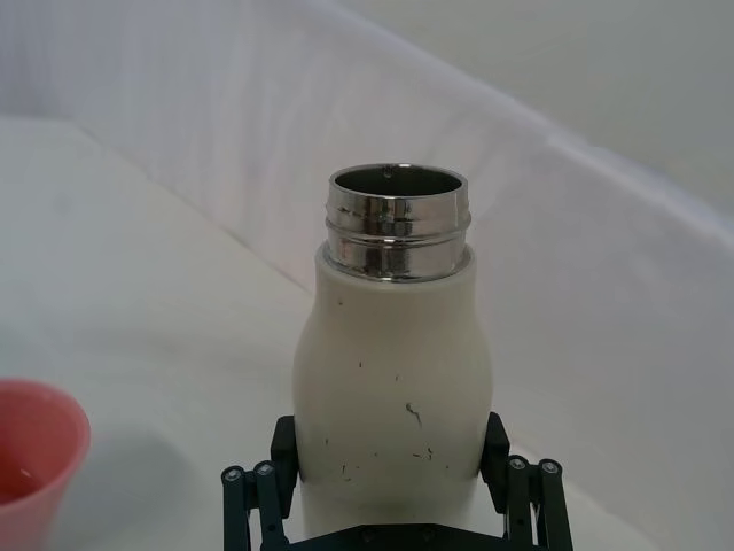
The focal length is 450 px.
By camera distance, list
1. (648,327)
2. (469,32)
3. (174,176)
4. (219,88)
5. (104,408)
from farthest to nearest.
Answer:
(174,176)
(219,88)
(469,32)
(648,327)
(104,408)

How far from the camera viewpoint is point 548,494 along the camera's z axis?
13.9cm

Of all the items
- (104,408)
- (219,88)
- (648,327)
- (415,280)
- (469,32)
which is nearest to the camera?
(415,280)

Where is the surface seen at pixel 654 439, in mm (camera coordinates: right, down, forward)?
(277, 153, 437)

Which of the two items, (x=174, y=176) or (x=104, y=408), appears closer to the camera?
(x=104, y=408)

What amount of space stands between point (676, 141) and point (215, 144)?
1.636 feet

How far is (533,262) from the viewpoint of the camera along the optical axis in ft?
1.444

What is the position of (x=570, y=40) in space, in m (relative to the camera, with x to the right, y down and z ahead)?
(0.187, -0.226, 0.418)

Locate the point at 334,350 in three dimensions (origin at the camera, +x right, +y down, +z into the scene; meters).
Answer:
(-0.010, 0.019, 0.129)

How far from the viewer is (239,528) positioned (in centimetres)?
13.1

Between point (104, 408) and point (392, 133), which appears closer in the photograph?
point (104, 408)

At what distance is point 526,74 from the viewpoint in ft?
1.442

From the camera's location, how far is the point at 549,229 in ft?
1.400

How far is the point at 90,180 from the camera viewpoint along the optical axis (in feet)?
1.846

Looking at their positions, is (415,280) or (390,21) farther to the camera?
(390,21)

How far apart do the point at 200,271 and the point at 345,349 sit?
1.385ft

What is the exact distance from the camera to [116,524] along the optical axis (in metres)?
0.257

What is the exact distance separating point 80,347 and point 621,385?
480mm

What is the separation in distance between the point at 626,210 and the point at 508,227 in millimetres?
102

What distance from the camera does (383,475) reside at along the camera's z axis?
136mm

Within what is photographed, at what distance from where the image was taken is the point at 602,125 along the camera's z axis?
1.389 ft

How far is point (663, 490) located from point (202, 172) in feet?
2.082

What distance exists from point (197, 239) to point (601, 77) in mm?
473
